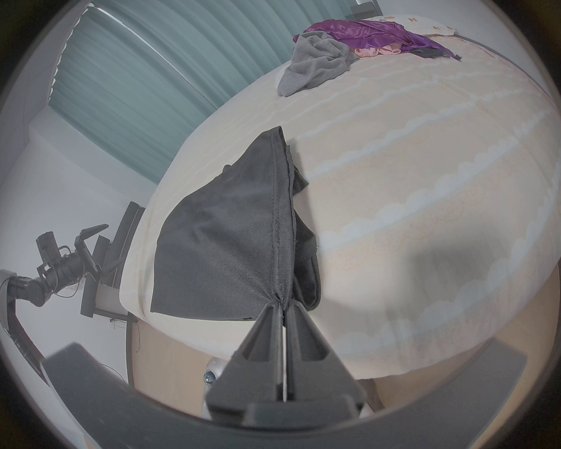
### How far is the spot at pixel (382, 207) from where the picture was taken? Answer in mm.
103 millimeters

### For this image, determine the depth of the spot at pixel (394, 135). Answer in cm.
12 centimeters

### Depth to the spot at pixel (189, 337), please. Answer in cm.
15 centimeters

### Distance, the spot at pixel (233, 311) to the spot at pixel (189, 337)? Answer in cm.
11 centimeters

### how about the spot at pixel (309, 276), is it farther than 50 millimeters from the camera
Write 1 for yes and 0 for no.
1

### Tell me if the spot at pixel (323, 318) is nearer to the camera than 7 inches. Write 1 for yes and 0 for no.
1

